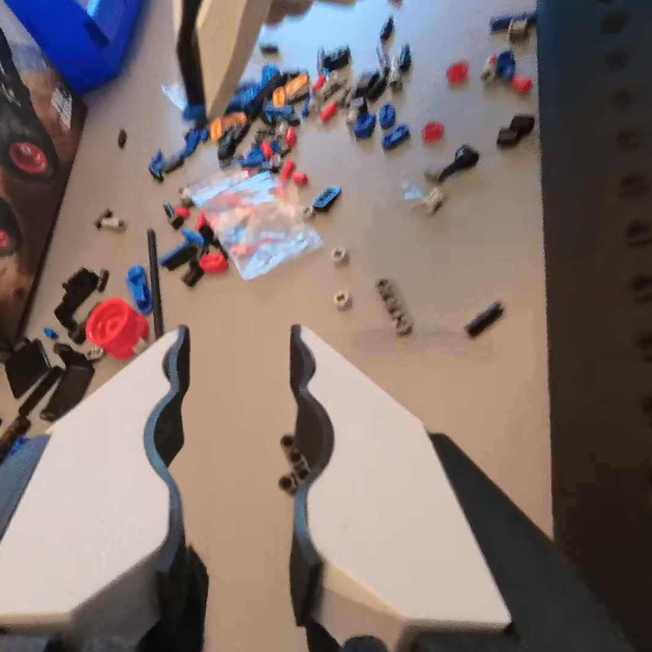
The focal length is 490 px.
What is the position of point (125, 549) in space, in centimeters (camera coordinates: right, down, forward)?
(-2.9, 3.2, 6.4)

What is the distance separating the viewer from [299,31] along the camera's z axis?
0.379 m

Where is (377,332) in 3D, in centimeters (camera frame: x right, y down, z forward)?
(2.1, 0.5, 22.9)

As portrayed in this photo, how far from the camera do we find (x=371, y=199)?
0.272 m

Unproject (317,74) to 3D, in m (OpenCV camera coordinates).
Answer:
(-0.010, -0.158, 0.338)

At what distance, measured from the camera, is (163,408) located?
9.5cm

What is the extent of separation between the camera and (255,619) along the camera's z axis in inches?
6.98

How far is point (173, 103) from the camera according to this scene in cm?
39.9

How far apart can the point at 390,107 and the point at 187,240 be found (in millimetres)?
136

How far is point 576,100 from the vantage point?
0.774 feet

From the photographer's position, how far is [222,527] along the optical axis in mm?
201

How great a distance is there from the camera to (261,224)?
281 millimetres

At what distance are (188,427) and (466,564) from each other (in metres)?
0.188

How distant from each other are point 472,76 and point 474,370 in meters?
0.172

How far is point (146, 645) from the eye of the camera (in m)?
0.175
